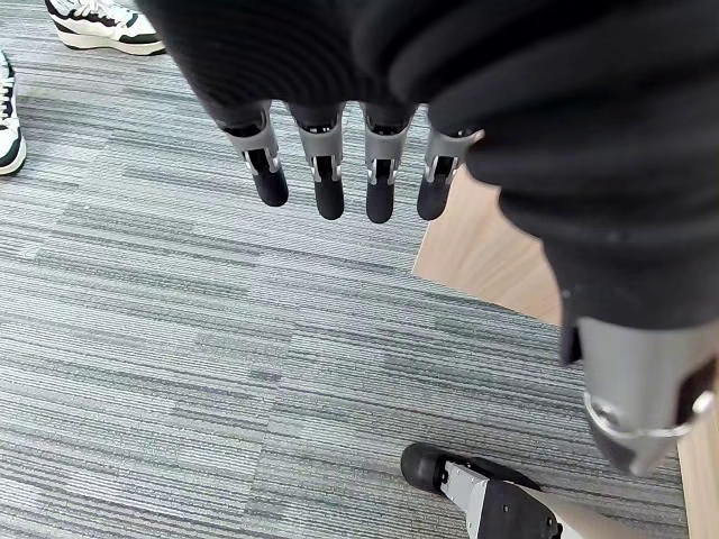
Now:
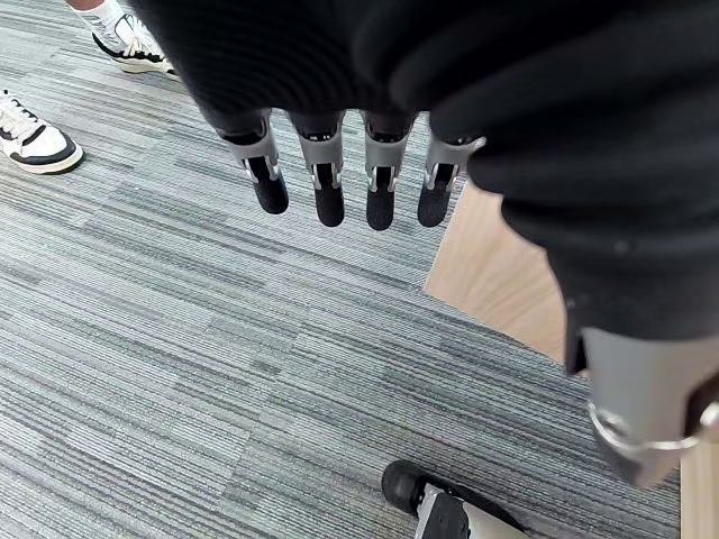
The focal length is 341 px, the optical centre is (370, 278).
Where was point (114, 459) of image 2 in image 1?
[122, 498]
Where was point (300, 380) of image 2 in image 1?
[303, 382]
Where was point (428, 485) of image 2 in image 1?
[448, 463]
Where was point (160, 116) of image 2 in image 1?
[96, 123]
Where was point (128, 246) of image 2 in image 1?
[90, 272]
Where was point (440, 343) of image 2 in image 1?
[435, 322]
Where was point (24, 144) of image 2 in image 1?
out of view
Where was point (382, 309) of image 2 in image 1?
[373, 298]
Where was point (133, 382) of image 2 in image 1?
[126, 415]
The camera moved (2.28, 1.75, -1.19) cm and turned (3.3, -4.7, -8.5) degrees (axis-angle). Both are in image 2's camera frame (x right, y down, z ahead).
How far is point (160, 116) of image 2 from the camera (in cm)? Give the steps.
Same point in image 1: (96, 123)
Lens distortion: small
Corrected for the turn = (96, 123) rotated by (-3.3, 4.7, 8.5) degrees = (167, 121)
Shift in x = 167 − 160 = 7 px, too small to triangulate
Depth ≈ 80.0 cm
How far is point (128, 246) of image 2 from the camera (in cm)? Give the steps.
Same point in image 1: (90, 272)
Lens distortion: small
Corrected for the turn = (90, 272) rotated by (-3.3, 4.7, 8.5) degrees = (137, 255)
Shift in x = 137 − 128 = 9 px, too small to triangulate
Depth ≈ 62.8 cm
